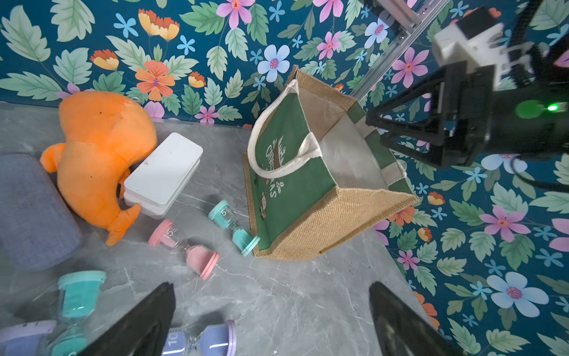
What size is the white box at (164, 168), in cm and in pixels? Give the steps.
Actual span ≈ 13.8 cm
Edges: (140, 204), (186, 138)
Apparent span = √((186 - 140)² + (204 - 138)²) = 80 px
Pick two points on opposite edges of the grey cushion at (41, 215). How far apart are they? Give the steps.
Actual span ≈ 13.2 cm
Edges: (41, 165), (41, 269)
Apparent span = 269 - 165 = 104 px
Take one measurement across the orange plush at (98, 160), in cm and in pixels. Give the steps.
Actual span ≈ 17.8 cm
Edges: (79, 215), (122, 95)
Apparent span = √((122 - 79)² + (215 - 95)²) = 127 px
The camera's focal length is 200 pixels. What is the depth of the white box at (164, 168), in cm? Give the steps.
Depth = focal length × actual span / apparent span = 200 × 13.8 / 80 = 34.5 cm
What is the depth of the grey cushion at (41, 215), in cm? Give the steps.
Depth = focal length × actual span / apparent span = 200 × 13.2 / 104 = 25.4 cm
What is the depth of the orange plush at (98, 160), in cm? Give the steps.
Depth = focal length × actual span / apparent span = 200 × 17.8 / 127 = 28.0 cm
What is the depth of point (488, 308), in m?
0.50
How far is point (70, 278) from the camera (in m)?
0.22
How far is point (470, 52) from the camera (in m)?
0.20
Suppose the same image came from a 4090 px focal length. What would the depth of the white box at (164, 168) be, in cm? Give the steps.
Depth = focal length × actual span / apparent span = 4090 × 13.8 / 80 = 705.5 cm
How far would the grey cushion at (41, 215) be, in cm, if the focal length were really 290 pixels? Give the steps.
Depth = focal length × actual span / apparent span = 290 × 13.2 / 104 = 36.8 cm
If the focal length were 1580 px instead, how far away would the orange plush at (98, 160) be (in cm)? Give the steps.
Depth = focal length × actual span / apparent span = 1580 × 17.8 / 127 = 221.4 cm
